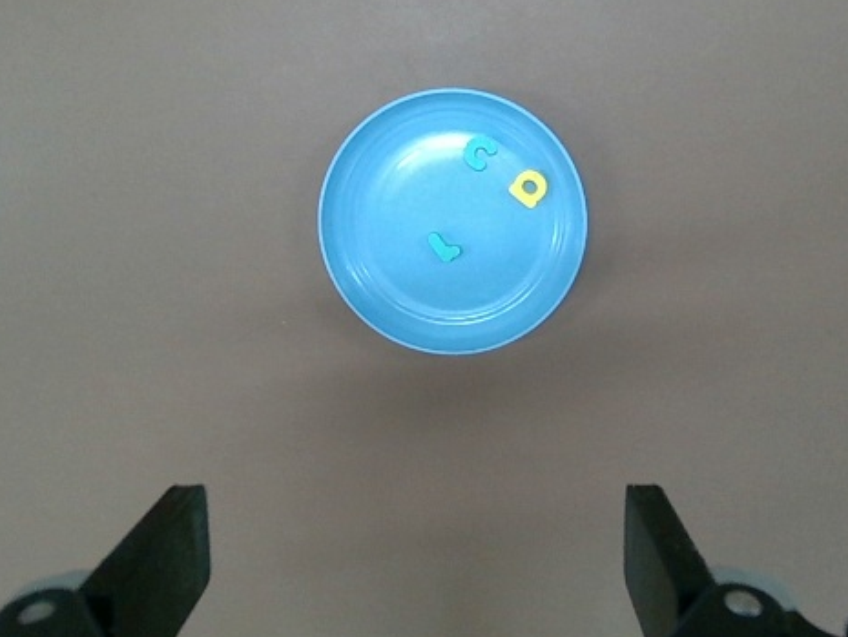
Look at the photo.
What left/right and up/down correction puts the blue plate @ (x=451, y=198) dead ahead of the jaws?

0 millimeters to the right; 56 millimeters up

Where along the depth axis is the blue plate, counting from the camera?

535 millimeters

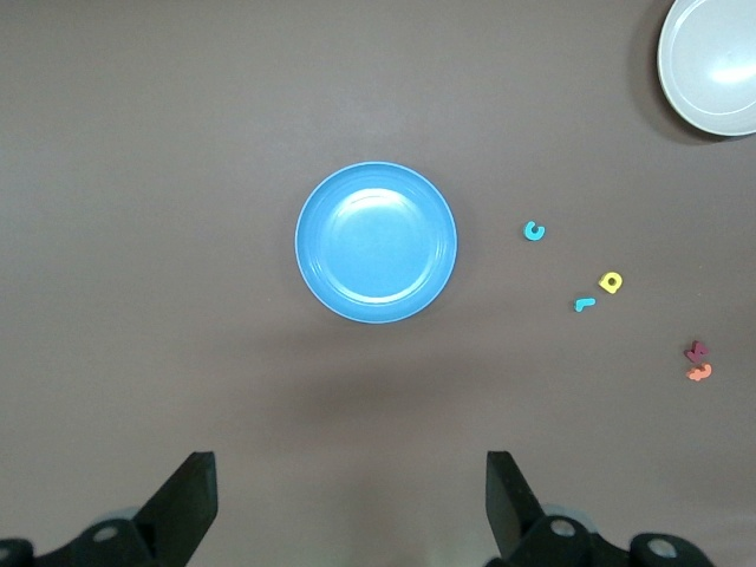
What left/right and up/down correction puts the blue plate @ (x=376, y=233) dead ahead of the jaws?

3 millimeters to the right; 95 millimeters up

Where along the depth axis is the blue plate, counting from the camera?

576 millimeters

